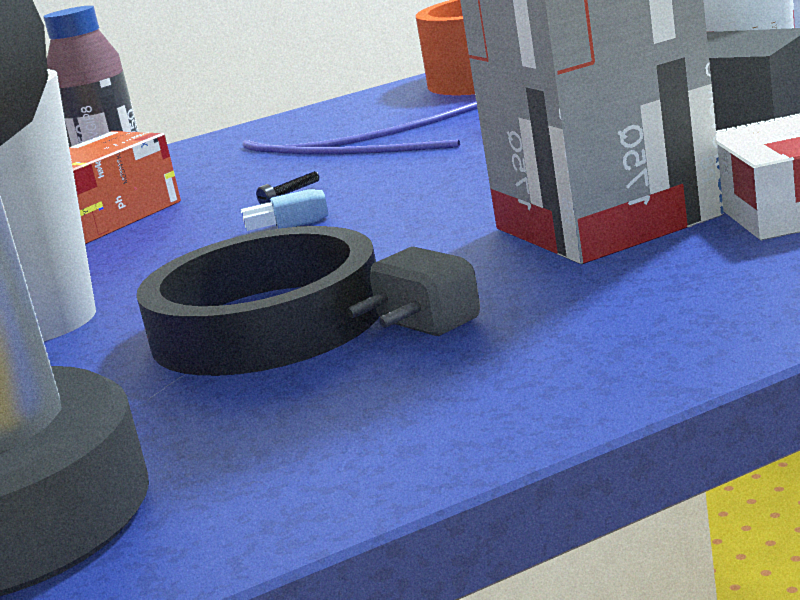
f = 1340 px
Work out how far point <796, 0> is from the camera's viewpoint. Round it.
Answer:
That's 81 centimetres.
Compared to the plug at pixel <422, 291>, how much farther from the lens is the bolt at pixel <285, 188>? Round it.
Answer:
By about 21 centimetres.
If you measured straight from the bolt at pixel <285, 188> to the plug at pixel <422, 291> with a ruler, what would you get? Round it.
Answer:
Roughly 23 centimetres in a straight line.
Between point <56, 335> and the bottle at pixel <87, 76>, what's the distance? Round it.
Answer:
I'd say 27 centimetres.
